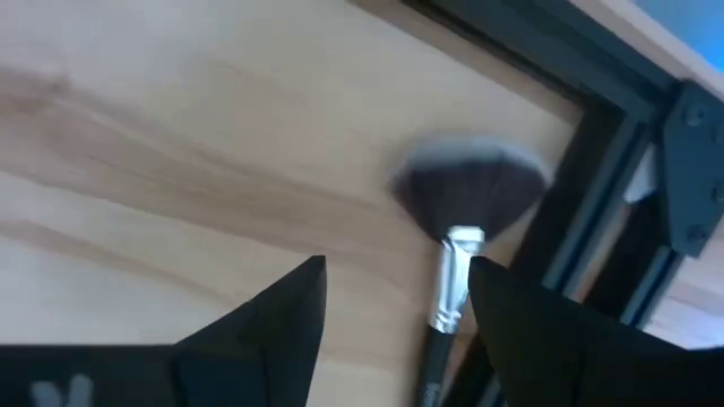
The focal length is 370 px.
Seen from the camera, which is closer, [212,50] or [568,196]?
[212,50]

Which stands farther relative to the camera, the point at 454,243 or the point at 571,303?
the point at 454,243

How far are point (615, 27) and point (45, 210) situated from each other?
0.717 ft

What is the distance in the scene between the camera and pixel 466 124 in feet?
0.470

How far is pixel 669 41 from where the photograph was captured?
15.7cm

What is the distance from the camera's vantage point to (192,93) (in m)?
0.115

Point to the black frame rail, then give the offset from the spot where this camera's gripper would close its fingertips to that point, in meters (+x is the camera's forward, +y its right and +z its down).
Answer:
[588, 226], offset (0.044, 0.084, -0.010)

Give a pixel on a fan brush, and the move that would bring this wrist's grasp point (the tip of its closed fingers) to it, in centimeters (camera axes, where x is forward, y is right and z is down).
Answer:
[463, 236], offset (3.8, 3.0, -0.6)

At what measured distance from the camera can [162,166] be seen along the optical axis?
118 mm

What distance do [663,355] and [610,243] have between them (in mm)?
157

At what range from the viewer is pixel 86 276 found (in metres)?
0.121

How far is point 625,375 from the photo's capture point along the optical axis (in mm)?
51

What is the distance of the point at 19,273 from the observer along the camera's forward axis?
0.380 feet

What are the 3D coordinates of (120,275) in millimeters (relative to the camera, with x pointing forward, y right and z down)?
(124, -82, 24)

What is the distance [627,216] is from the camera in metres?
0.174

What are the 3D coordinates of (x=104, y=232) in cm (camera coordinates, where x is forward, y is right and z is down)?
(11.9, -8.4, 0.9)

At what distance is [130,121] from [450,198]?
0.113 m

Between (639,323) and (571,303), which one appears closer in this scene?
(571,303)

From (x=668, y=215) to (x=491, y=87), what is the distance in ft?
0.317
